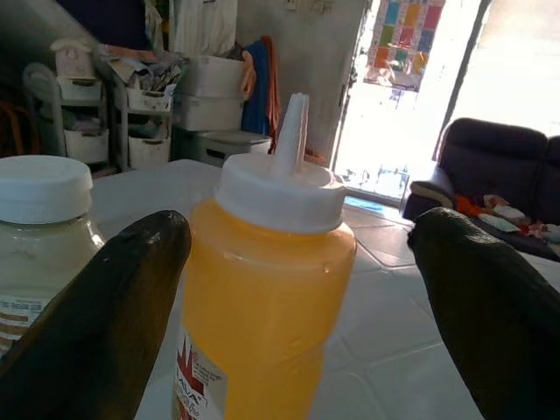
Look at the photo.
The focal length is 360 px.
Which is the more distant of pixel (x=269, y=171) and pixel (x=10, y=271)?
Pixel (x=10, y=271) is the more distant one.

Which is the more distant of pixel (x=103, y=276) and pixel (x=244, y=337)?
Pixel (x=244, y=337) is the more distant one.

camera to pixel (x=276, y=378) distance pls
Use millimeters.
109 mm from the camera.

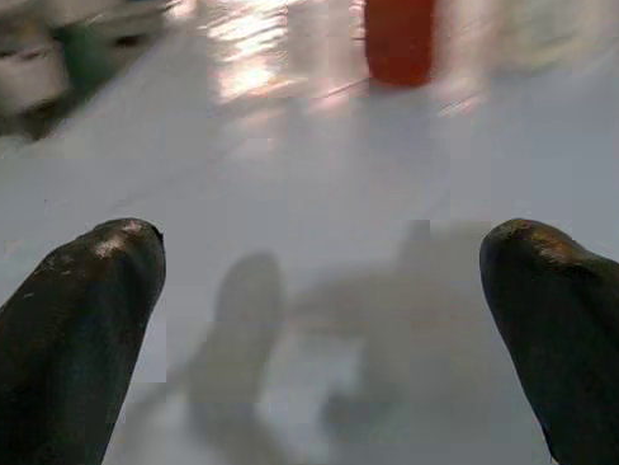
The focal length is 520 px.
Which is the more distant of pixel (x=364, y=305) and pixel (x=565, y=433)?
Pixel (x=364, y=305) is the more distant one.

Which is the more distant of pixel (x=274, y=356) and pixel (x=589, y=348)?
Pixel (x=274, y=356) is the more distant one.

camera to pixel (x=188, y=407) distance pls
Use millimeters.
162 mm from the camera.

